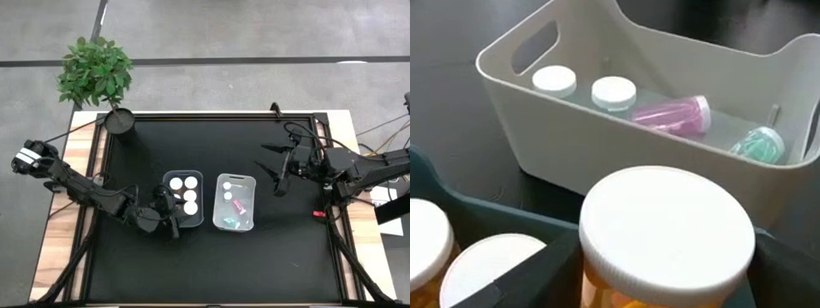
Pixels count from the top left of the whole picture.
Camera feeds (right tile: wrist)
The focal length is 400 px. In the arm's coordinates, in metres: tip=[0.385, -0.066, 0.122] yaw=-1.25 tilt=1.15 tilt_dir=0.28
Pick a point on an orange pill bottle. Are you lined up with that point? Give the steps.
Orange pill bottle: pixel (663, 277)
Spot straight below the gripper: (667, 249)
Error right in the picture ≈ -0.004 m
Error up in the picture ≈ -0.020 m
Picture right, in the arm's axes = (cos(yaw), sin(yaw)) = (cos(-1.25), sin(-1.25)) = (0.315, -0.949)
Picture up, in the arm's axes = (-sin(yaw), cos(yaw)) = (0.949, 0.315)
Move = error right × picture right + error up × picture up = -0.004 × (0.315, -0.949) + (-0.020) × (0.949, 0.315) = (-0.020, -0.003) m
Goal = tip + move = (0.385, -0.066) + (-0.020, -0.003) = (0.365, -0.069) m
Length of the move = √((-0.020)² + (-0.003)²) = 0.02022 m
Lined up (within 0.02 m)? 0.02022 ≥ 0.02, so no
